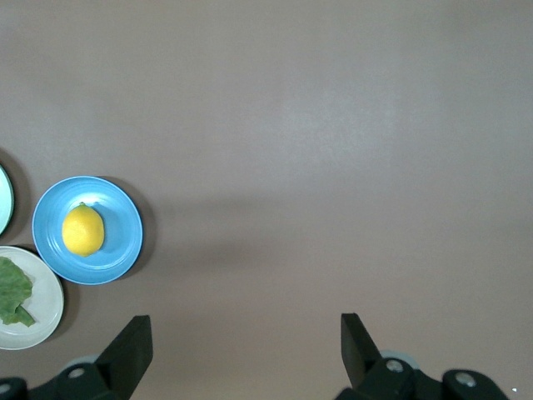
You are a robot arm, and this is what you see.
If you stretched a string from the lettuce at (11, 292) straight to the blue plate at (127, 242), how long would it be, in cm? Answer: 24.1 cm.
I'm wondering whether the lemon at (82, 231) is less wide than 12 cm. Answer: Yes.
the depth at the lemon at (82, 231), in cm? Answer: 53.5 cm.
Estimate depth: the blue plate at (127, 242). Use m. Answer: 0.588 m.
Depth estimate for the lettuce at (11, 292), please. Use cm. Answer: 59.6 cm.
